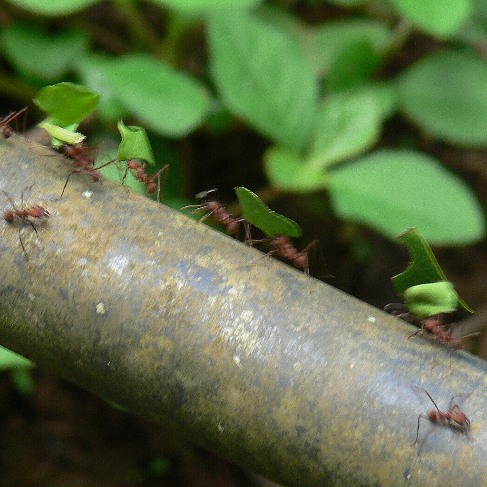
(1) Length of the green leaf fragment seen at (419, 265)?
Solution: 1.7 cm
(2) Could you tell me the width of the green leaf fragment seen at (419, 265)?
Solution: 0.8 cm
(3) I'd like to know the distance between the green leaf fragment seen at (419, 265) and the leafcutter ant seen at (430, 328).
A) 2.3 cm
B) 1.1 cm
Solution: B) 1.1 cm
